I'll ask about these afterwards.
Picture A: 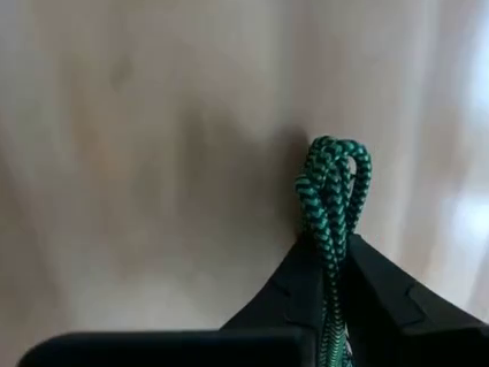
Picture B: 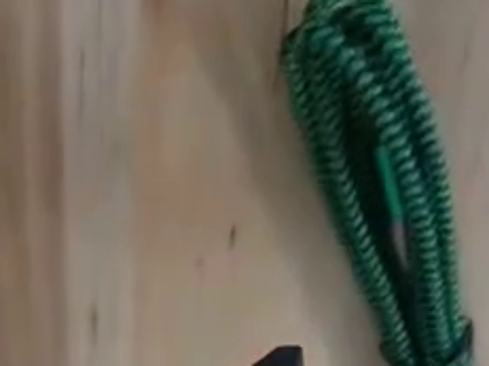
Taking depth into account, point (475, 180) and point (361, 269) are 3.5cm apart.
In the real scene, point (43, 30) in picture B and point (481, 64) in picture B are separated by 8.4cm, point to point.
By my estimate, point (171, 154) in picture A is 9.5cm from the camera.
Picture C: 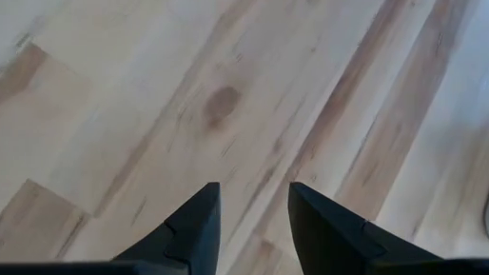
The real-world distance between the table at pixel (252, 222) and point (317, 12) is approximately 16.5cm.
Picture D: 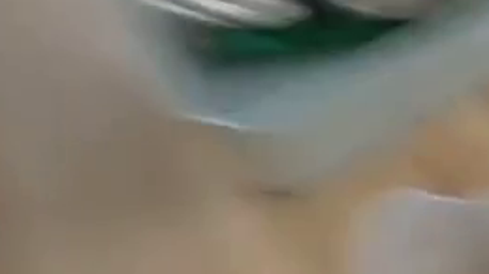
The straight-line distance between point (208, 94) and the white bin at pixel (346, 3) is 7.7cm.
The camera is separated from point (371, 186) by 26.4cm.
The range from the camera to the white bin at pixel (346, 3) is 28.7cm.
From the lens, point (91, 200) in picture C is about 17.6cm away.
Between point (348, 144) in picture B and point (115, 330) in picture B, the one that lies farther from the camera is point (115, 330) in picture B.
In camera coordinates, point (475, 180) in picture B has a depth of 14.8cm.
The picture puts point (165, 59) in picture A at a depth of 8.4cm.
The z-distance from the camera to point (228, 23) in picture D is 30.5cm.
